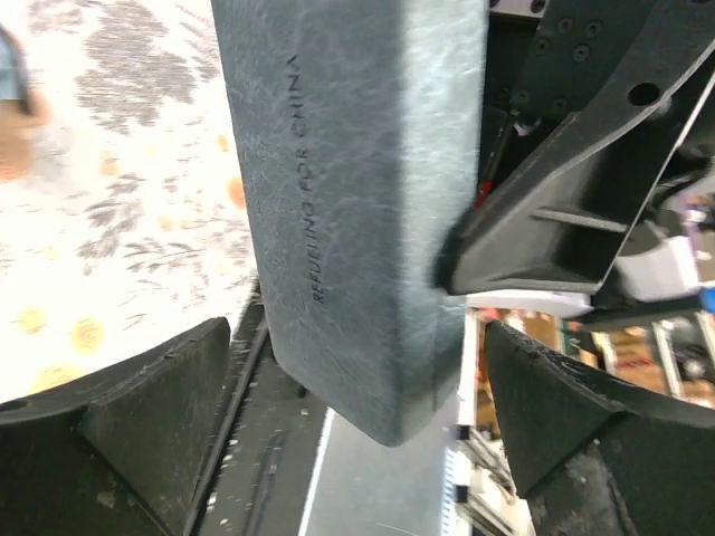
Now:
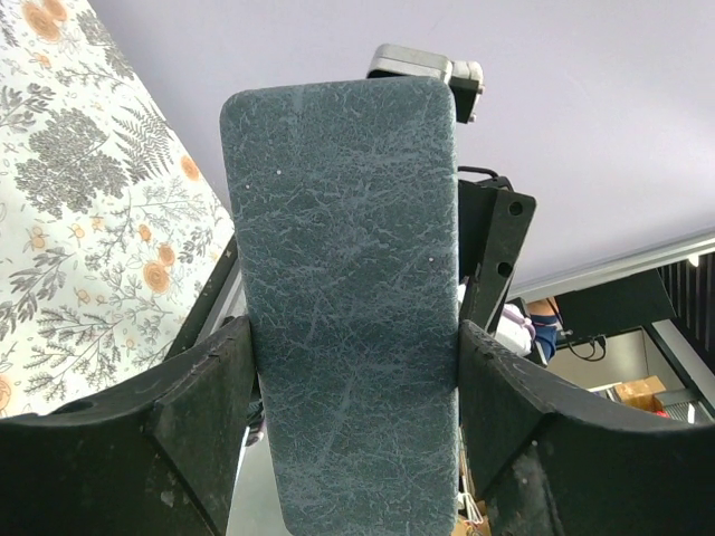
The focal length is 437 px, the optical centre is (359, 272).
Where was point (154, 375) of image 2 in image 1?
on the gripper
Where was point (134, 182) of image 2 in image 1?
[204, 82]
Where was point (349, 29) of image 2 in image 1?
out of view
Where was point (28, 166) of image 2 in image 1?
[87, 79]
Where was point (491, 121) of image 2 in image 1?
out of view
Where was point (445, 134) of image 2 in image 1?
moved
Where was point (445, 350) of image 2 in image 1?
moved
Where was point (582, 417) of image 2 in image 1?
on the gripper
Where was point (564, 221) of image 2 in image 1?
out of view
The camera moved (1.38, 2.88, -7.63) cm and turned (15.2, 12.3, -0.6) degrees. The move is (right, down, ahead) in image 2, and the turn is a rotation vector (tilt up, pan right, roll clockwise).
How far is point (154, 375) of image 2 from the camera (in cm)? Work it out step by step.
Same point in image 1: it moves with the camera, so can't triangulate
Depth by eye: about 9.2 cm
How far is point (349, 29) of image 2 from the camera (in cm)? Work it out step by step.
Same point in image 1: out of view, so can't triangulate
Depth by eye: about 60.9 cm
